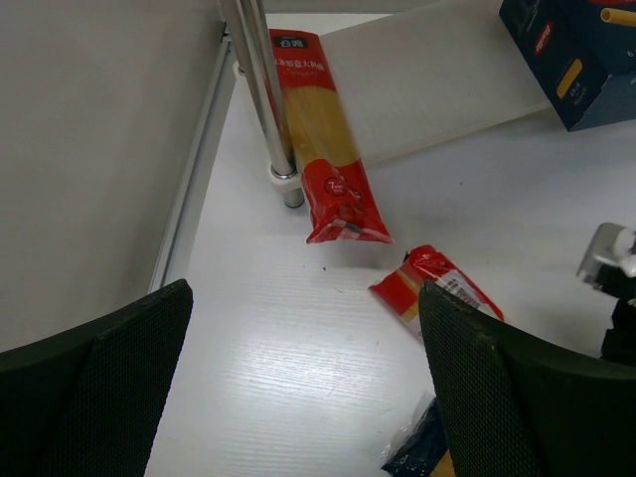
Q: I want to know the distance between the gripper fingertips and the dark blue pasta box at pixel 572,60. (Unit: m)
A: approx. 0.395 m
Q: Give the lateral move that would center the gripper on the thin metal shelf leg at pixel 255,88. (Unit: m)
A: left 0.043 m
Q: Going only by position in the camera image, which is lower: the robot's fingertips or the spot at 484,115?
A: the robot's fingertips
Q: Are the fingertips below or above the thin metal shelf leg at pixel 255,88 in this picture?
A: below
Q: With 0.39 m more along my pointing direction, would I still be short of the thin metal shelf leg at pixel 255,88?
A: no
